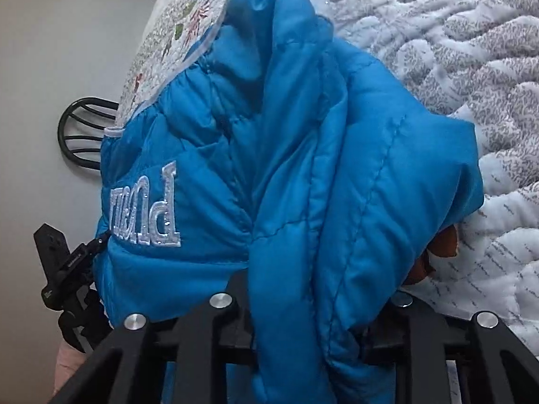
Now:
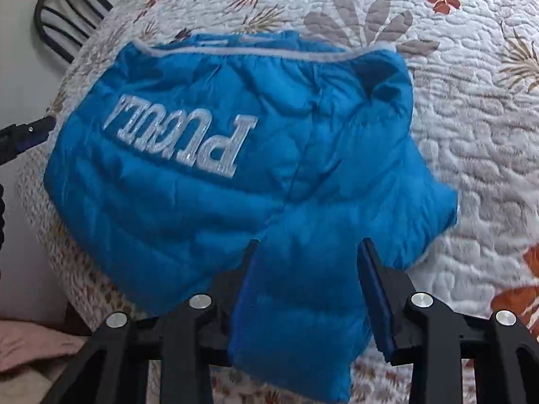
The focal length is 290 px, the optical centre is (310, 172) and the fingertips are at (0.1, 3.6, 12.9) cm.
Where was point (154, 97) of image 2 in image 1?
[125, 180]
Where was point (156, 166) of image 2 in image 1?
[133, 255]
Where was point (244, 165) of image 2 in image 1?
[185, 225]
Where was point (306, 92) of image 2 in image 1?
[205, 101]
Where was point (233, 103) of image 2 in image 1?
[163, 154]
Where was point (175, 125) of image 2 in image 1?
[133, 203]
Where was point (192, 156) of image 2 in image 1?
[147, 233]
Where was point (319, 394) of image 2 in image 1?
out of view
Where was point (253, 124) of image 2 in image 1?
[174, 171]
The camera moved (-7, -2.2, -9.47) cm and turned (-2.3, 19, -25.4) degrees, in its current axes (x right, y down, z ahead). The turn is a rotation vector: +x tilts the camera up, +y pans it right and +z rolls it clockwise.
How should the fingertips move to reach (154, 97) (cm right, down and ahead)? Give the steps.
Same point in image 1: (125, 180)
Lens distortion: large, but it mostly cancels out here
With the camera's turn undone = (125, 180) rotated by (2.3, -19, 25.4) degrees = (-28, 35)
Shift in x = -28 - 154 = -182 px
Pixels from centre = -28 - 310 = -338 px
Depth = (focal length * move right - pixels from centre * move ahead) / shift = (290 * (-7) - (-338) * (-9.47)) / (-182) = (-2030 - 3200.86) / (-182) = -5230.86 / (-182) = 28.7 cm
Right of the camera: about -17.6 cm
Down from the camera: about -8.5 cm
From the fingertips = (right, down, depth) - fingertips = (-17.6, -8.5, 28.7) - (0.1, 3.6, 12.9) = (-17.7, -12.1, 15.8) cm
Between the fingers? no
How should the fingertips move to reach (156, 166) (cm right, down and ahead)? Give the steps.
Same point in image 1: (133, 255)
Lens distortion: too large to triangulate
Depth: about 22.3 cm
Right of the camera: about -13.1 cm
Down from the camera: about -0.5 cm
From the fingertips = (right, down, depth) - fingertips = (-13.1, -0.5, 22.3) - (0.1, 3.6, 12.9) = (-13.2, -4.1, 9.4) cm
Between the fingers? no
